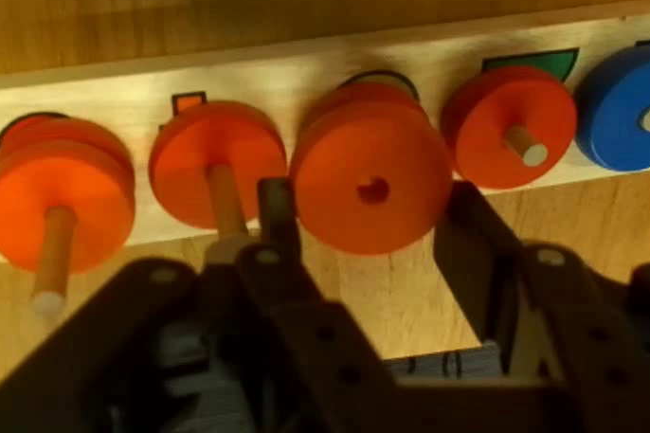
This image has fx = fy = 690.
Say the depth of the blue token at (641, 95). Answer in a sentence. From the lens, the blue token at (641, 95) is about 7.2 inches away.
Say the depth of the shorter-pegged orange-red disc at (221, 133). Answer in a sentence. From the lens, the shorter-pegged orange-red disc at (221, 133) is about 6.9 inches away.
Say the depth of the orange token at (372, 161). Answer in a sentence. From the lens, the orange token at (372, 161) is about 6.2 inches away.
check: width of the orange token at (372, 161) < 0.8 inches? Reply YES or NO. NO.
